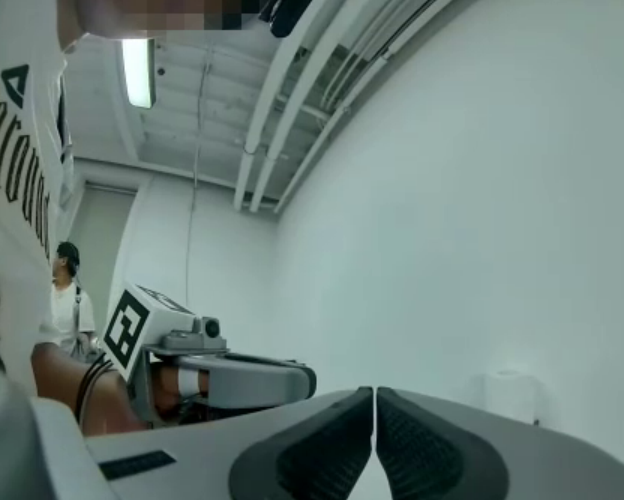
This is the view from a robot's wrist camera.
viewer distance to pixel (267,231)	2.843 m
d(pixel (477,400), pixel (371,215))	0.756 m
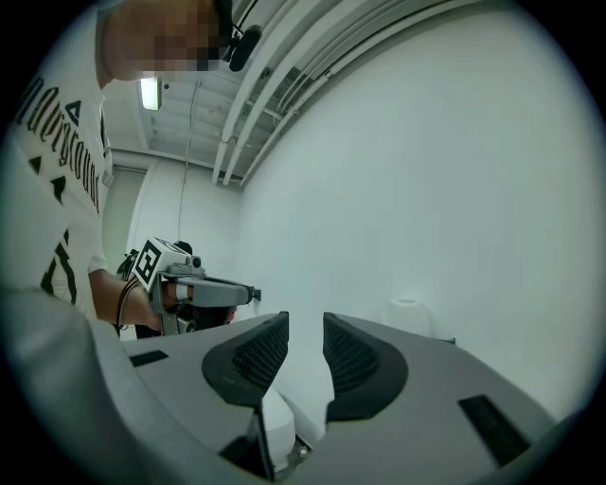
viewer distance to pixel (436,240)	0.307 m
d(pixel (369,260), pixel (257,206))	1.393 m
